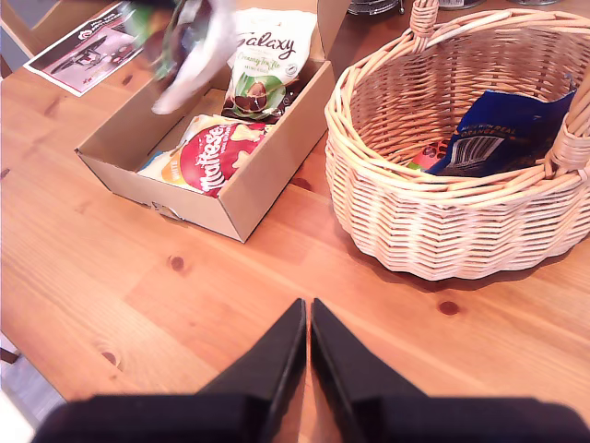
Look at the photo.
Depth check: is the red-and-orange pouch at x=217, y=153 in front of the basket at x=415, y=221 from the camera's point of view? Write 1 for yes and 0 for no.
=> 0
What's the distance to the dark blue pouch at x=502, y=134 from the camera position? (Unit: centimeters) Leave out the unit.
=> 28.8
How much farther away does the box at x=230, y=198 sit than the point at x=401, y=216? (Unit: centimeters) Leave out the unit.
=> 8.8
